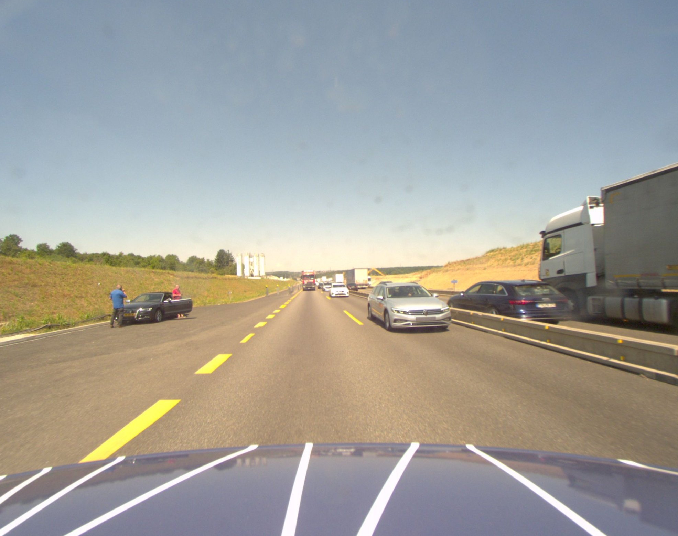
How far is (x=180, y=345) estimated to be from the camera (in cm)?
840

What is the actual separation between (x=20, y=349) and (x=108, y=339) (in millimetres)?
2236

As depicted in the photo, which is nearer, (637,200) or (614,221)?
(637,200)

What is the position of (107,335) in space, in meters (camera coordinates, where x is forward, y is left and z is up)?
(10.63, 8.60, -2.49)

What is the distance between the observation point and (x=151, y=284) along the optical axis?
2396 cm

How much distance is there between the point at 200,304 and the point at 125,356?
64.0 feet

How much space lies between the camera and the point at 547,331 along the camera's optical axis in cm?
677

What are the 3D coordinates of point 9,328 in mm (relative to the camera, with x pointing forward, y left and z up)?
(10448, 12405, -2261)

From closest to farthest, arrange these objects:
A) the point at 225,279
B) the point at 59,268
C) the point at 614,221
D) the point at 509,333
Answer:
1. the point at 509,333
2. the point at 614,221
3. the point at 59,268
4. the point at 225,279

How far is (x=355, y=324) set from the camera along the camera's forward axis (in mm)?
12070

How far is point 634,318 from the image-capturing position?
353 inches

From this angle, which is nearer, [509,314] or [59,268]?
[509,314]

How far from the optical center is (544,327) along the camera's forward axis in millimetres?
7940

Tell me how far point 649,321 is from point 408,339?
592 cm

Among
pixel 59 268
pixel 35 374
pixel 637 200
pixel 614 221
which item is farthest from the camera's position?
pixel 59 268

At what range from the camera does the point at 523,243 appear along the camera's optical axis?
8302cm

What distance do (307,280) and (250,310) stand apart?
40131 mm

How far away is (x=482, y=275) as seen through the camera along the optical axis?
73282 millimetres

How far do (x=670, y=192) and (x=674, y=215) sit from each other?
1.79 ft

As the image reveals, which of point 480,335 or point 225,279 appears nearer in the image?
point 480,335

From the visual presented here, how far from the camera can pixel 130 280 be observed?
2213 cm

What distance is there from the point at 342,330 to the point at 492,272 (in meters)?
68.5

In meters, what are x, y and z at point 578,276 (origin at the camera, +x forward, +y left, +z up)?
(10.69, -7.44, -0.30)
